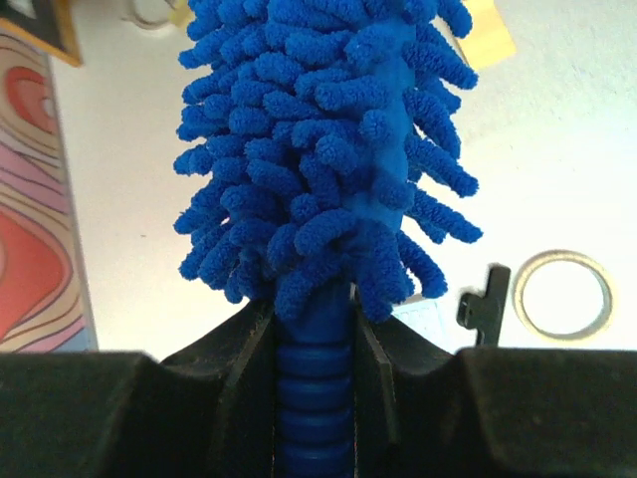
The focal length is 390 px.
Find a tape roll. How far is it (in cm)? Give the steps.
Location: (602, 321)
Endpoints: (514, 288), (613, 305)
Apparent size = √((613 − 514)² + (305 − 288)²) = 100 px
Real size ≈ 9.4 cm
Distance from the camera = focal length × real size / apparent size = 390 × 9.4 / 100 = 36.7 cm
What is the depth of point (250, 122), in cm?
10.6
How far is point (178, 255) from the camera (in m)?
0.488
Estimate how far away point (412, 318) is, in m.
0.418
